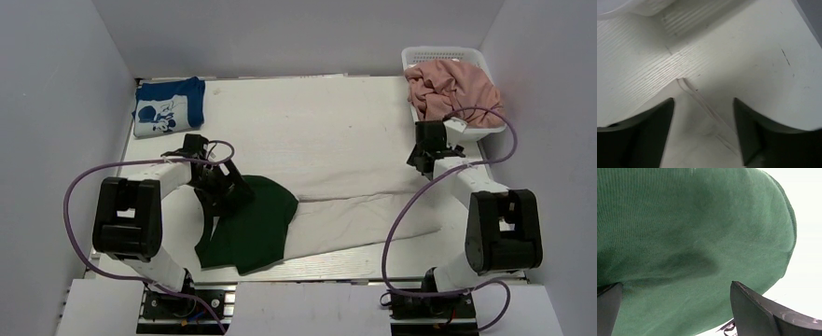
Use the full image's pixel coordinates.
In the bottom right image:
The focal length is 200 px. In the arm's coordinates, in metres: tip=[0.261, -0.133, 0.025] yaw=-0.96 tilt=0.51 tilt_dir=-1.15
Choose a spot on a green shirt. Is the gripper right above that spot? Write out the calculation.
Green shirt: at (675, 230)
Where the gripper would land: (672, 282)
Error right in the picture ≈ 0.006 m
Error up in the picture ≈ 0.051 m
Picture right, in the arm's axes = (cos(yaw), sin(yaw)) = (cos(-0.96), sin(-0.96)) = (0.574, -0.819)
Picture up, in the arm's axes = (-sin(yaw), cos(yaw)) = (0.819, 0.574)
Move = error right × picture right + error up × picture up = 0.006 × (0.574, -0.819) + 0.051 × (0.819, 0.574) = (0.045, 0.024) m
Goal = tip + move = (0.261, -0.133) + (0.045, 0.024) = (0.306, -0.109) m
Length of the move = √(0.045² + 0.024²) = 0.051 m
Lined up (within 0.02 m)? 0.051 ≥ 0.02, so no
